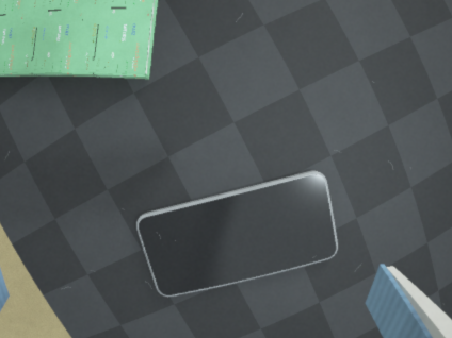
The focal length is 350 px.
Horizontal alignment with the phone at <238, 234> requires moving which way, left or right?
Right.
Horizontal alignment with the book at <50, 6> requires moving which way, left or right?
Left.
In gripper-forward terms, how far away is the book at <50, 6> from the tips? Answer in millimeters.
Approximately 198 mm.
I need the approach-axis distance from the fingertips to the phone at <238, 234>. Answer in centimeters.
Approximately 15.3 cm.
